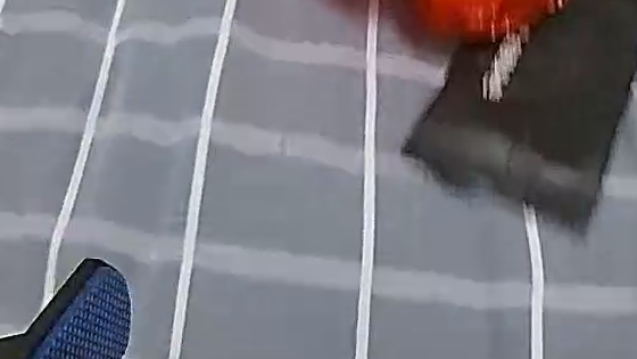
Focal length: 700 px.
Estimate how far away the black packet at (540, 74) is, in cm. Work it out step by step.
Real size ≈ 6.0 cm
Opposite edges: (459, 46), (628, 105)
Apparent size = √((628 - 459)² + (105 - 46)²) = 179 px
Distance from the camera = focal length × real size / apparent size = 700 × 6.0 / 179 = 23.5 cm
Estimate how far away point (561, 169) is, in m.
0.209
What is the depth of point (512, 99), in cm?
22.2
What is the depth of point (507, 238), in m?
0.195
